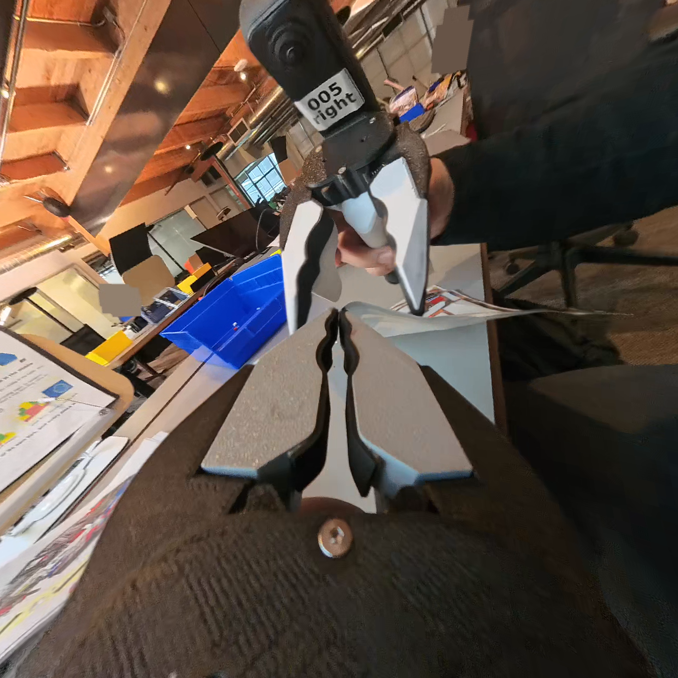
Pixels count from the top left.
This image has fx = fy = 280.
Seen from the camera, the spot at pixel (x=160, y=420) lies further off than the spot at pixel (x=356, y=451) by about 44.0cm.
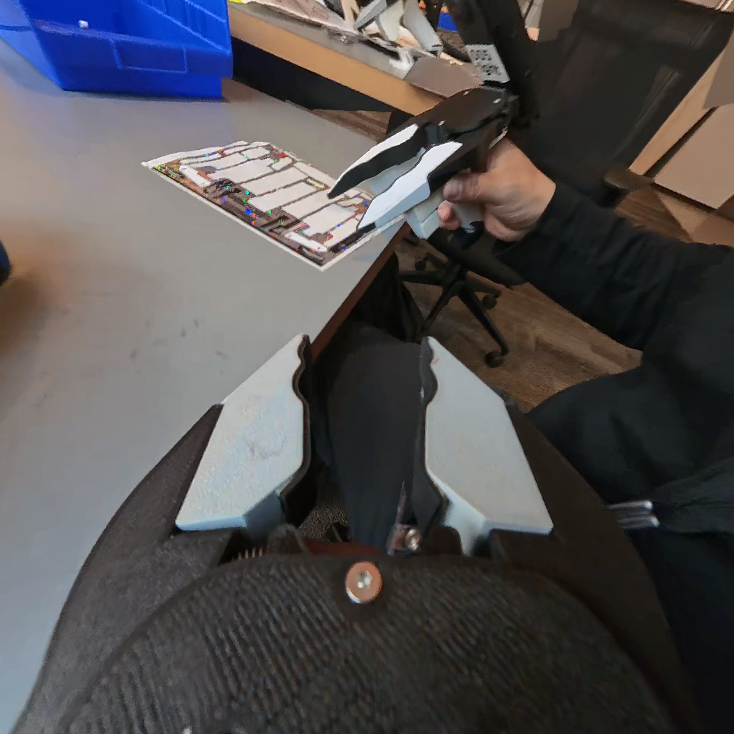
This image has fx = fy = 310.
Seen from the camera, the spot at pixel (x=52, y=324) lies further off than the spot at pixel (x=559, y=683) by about 12.3cm.
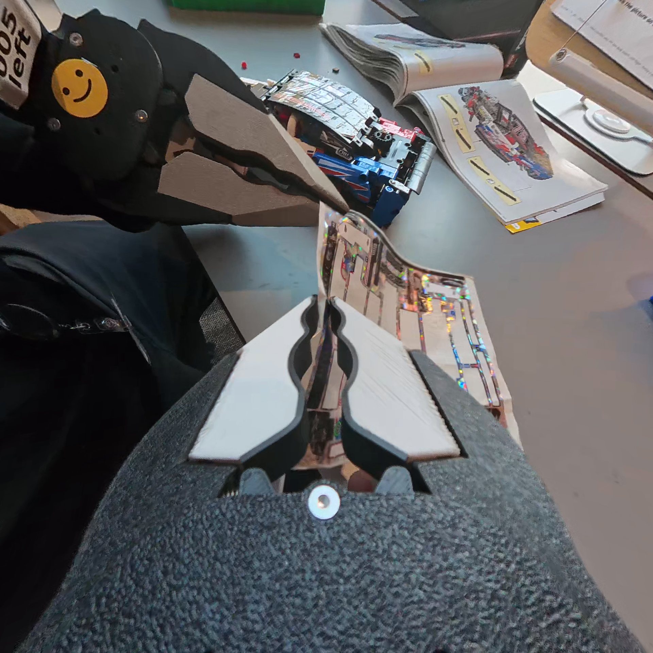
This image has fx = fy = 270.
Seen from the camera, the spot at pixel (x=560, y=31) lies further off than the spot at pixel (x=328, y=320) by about 23.7cm.
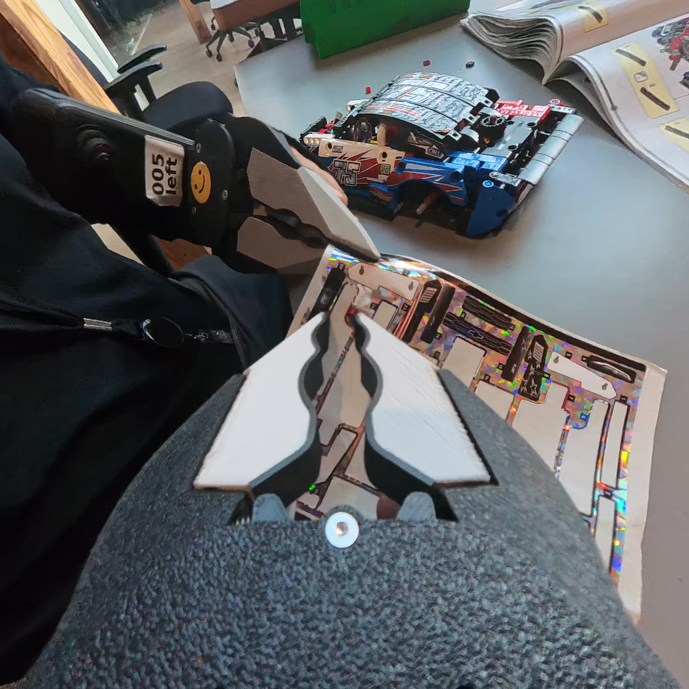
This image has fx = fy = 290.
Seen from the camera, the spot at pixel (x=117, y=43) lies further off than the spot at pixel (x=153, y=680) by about 427.5cm.
